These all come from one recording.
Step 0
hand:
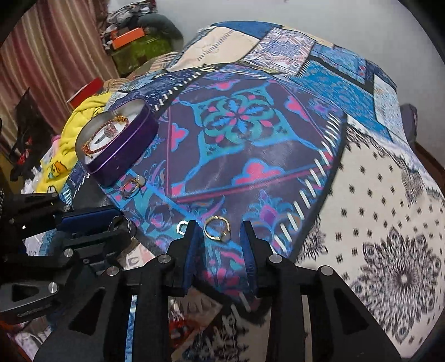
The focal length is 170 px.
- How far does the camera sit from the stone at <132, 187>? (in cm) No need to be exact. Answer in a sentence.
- It's roughly 14 cm from the lens.
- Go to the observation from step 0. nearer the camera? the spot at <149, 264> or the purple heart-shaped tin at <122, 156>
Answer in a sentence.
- The spot at <149, 264> is closer.
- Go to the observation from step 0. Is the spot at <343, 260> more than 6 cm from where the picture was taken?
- Yes
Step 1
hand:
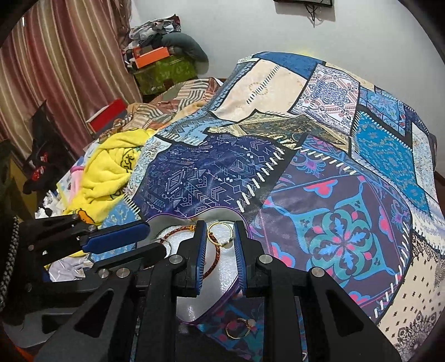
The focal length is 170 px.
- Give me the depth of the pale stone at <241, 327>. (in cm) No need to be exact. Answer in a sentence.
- I'd say 10 cm.
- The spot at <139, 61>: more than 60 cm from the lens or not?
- Yes
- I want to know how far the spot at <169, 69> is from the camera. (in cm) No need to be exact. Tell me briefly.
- Estimated at 117 cm.
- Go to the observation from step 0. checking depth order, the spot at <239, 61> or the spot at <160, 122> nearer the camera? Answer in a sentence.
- The spot at <160, 122> is in front.
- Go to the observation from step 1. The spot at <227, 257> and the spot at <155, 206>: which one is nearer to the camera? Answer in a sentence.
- It looks like the spot at <227, 257> is nearer.
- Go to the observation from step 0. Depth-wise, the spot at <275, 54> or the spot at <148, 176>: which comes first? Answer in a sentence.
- The nearer one is the spot at <148, 176>.
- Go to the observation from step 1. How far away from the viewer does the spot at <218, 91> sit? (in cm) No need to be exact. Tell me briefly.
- Somewhere near 45 cm.
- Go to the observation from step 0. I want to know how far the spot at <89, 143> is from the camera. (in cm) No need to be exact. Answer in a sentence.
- Its depth is about 16 cm.
